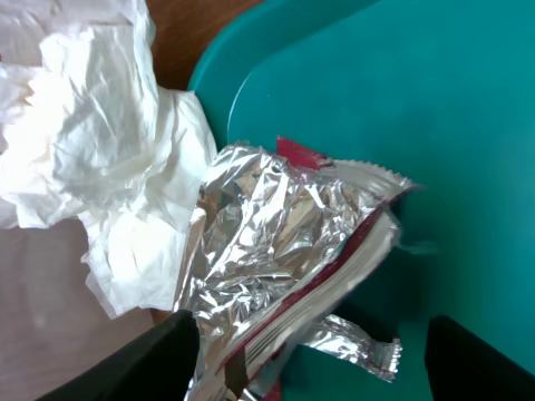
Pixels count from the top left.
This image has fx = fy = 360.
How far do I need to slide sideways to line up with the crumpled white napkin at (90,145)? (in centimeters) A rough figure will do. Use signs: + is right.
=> -8
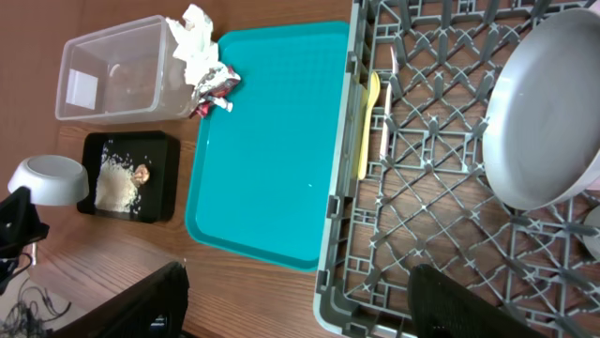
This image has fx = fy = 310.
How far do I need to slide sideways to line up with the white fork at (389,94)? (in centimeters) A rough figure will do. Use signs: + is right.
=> 13
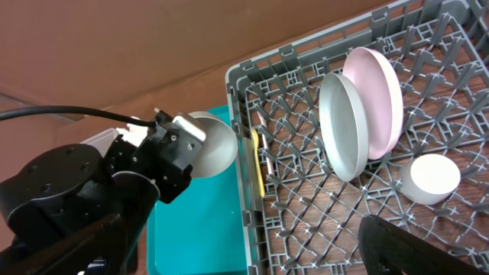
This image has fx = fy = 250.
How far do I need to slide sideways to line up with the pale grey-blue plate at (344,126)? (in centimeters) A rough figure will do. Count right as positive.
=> 18
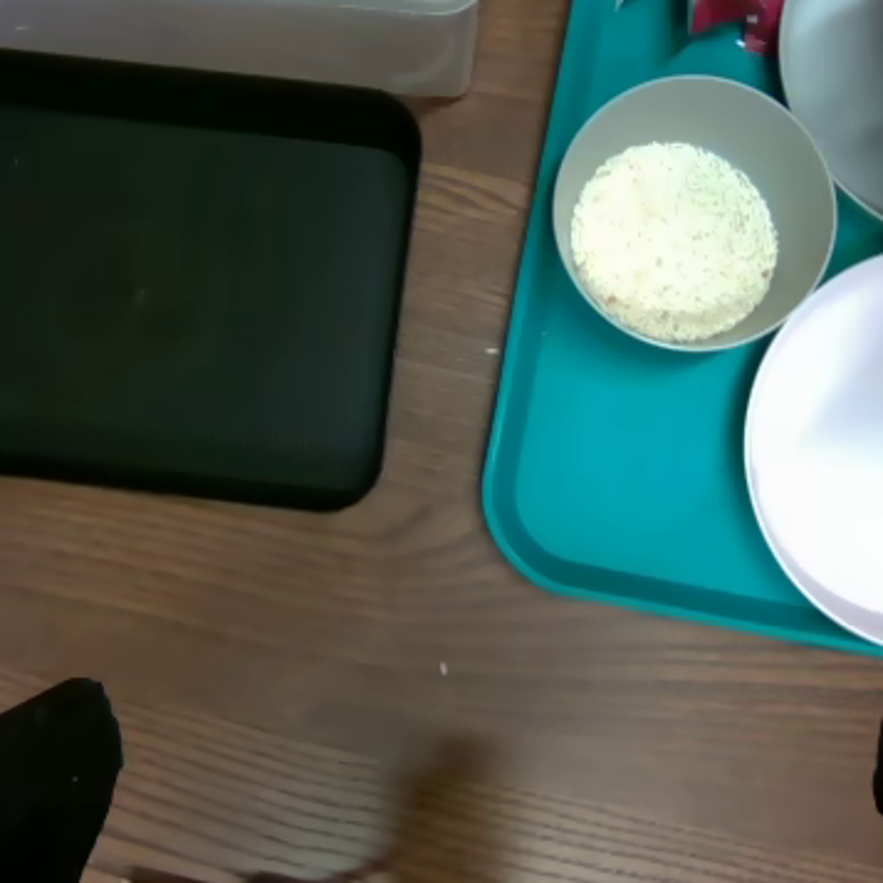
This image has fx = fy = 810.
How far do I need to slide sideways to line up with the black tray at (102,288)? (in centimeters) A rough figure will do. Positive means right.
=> -19
